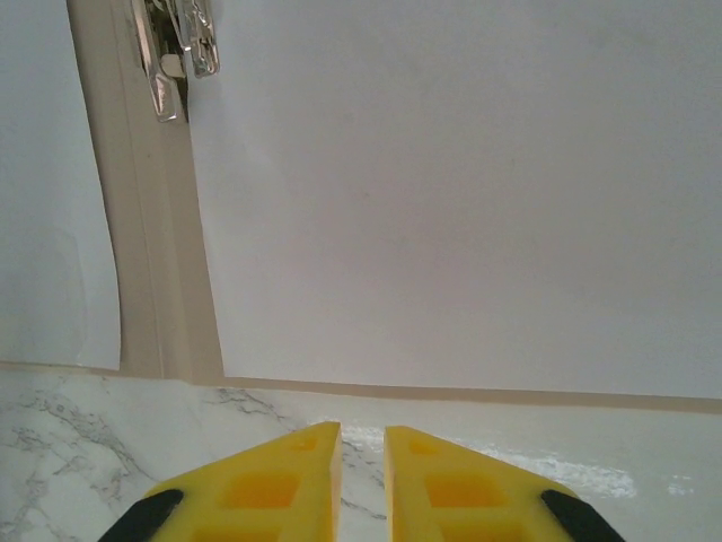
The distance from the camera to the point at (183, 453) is twenty centimetres.
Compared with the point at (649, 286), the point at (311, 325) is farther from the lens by four centimetres.
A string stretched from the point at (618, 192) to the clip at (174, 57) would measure sixteen centimetres.
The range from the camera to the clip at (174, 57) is seventeen centimetres.
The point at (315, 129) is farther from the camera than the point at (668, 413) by three centimetres.
